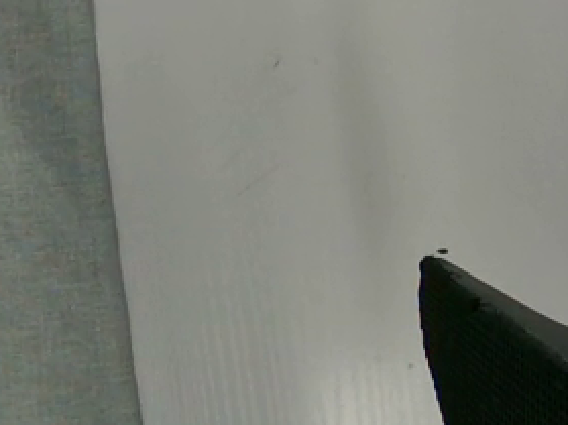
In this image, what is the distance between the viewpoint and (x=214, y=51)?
34.3 cm

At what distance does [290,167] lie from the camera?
0.340m

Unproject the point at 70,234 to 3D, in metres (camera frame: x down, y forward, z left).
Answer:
(0.010, 0.338, 0.093)

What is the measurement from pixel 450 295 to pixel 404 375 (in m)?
0.209

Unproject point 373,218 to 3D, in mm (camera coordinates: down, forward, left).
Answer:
(2, 338, -36)

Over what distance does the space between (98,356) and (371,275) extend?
0.390ft

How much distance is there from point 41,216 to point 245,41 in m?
0.117

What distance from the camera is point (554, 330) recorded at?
106 millimetres

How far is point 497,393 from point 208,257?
23.2cm

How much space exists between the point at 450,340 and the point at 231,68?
231 mm

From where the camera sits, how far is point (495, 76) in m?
0.342

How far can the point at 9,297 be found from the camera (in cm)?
33.7

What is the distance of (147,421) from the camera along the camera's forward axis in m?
0.334

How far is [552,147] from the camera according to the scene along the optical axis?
0.340 metres

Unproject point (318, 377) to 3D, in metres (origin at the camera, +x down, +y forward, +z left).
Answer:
(0.067, 0.335, -0.013)

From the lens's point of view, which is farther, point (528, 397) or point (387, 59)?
point (387, 59)

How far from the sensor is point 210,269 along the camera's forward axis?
0.337 m

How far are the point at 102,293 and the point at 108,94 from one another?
8.7 centimetres

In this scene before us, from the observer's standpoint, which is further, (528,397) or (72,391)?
(72,391)

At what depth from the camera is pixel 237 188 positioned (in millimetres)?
339
